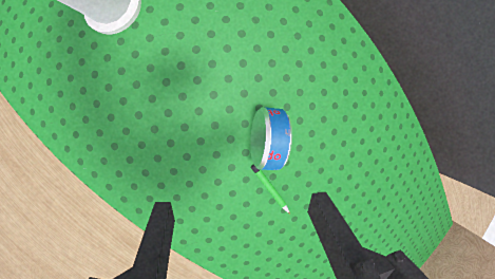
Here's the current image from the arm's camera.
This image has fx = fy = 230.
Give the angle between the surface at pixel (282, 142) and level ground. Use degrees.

around 7 deg

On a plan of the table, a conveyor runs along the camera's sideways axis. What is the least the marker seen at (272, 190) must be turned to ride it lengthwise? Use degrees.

around 54 deg

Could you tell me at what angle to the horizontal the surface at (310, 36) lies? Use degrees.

around 0 deg

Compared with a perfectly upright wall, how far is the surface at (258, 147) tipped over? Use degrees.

around 0 deg

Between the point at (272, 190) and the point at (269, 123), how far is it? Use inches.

around 5.6 in

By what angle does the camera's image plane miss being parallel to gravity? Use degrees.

around 73 deg

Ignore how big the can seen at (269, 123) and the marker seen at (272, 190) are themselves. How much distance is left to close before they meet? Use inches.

around 0.7 in

